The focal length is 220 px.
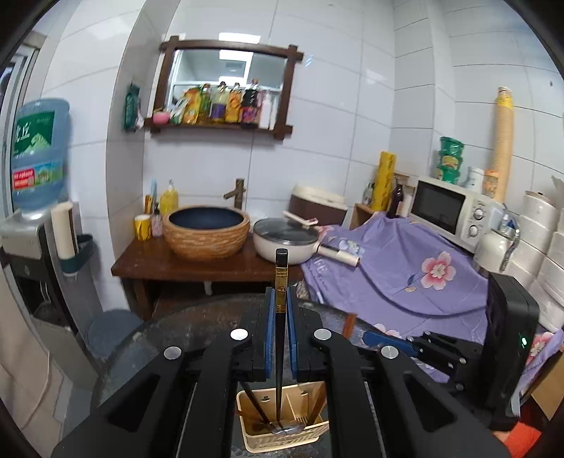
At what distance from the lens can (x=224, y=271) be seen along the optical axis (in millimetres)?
785

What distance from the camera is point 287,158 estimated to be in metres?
1.136

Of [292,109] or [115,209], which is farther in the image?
[292,109]

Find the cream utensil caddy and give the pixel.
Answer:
[282,421]

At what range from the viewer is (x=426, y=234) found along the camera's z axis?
2.774 ft

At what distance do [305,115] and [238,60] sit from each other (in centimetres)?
49.7

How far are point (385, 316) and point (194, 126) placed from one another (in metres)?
1.178

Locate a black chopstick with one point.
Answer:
(280, 317)

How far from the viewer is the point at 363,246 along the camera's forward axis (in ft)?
3.112

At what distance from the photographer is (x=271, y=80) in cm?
94.3

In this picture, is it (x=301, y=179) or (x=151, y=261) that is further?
(x=301, y=179)

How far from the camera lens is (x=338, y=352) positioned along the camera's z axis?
0.224 ft

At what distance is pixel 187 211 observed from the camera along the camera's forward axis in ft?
3.180

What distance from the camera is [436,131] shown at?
0.862 meters

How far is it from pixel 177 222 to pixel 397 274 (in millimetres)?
1010

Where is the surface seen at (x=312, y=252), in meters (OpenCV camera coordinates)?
(0.124, 0.063, 0.875)

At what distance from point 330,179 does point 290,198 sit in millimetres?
317

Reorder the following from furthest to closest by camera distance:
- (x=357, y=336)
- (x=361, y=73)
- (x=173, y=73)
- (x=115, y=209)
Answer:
(x=361, y=73)
(x=173, y=73)
(x=115, y=209)
(x=357, y=336)

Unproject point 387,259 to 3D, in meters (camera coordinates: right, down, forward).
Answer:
(0.490, 0.104, 0.912)
